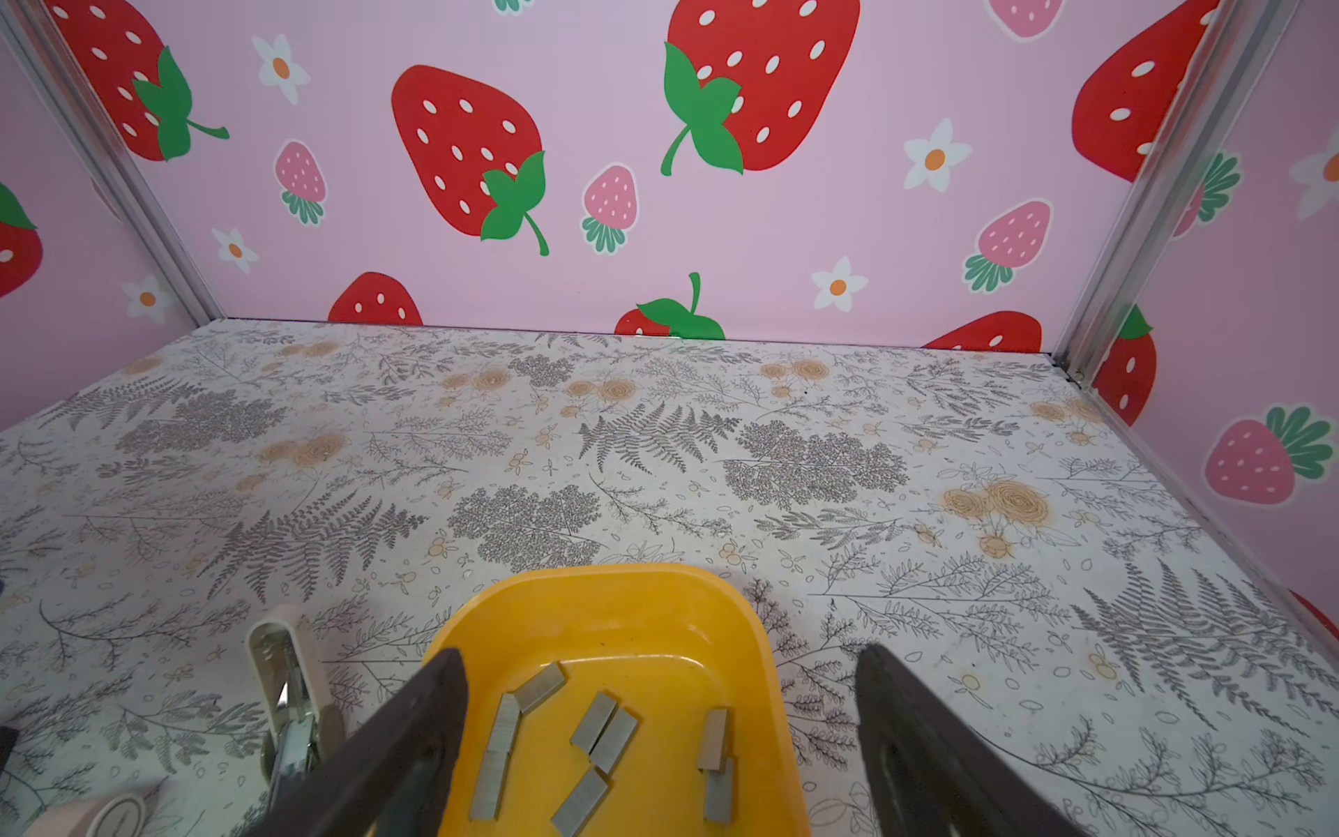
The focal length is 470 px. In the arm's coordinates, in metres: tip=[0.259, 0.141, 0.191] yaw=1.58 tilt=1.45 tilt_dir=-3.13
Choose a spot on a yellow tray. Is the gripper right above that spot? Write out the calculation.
Yellow tray: pixel (616, 590)
Going straight down, the gripper lands: below the picture
Gap right in the picture: about -0.028 m
Gap up in the picture: about 0.111 m
Picture right, in the arm's axes = (cos(yaw), sin(yaw)) = (cos(1.58), sin(1.58)) = (-0.009, 1.000)
Picture up, in the arm's axes = (-sin(yaw), cos(yaw)) = (-1.000, -0.009)
Move = gap right * picture right + gap up * picture up = -0.028 * (-0.009, 1.000) + 0.111 * (-1.000, -0.009) = (-0.111, -0.029) m
Target = tip + move = (0.259, 0.141) + (-0.111, -0.029) = (0.148, 0.112) m
Distance to move = sqrt((-0.111)^2 + (-0.029)^2) = 0.115 m
Lined up (within 0.02 m)? 0.115 >= 0.02, so no
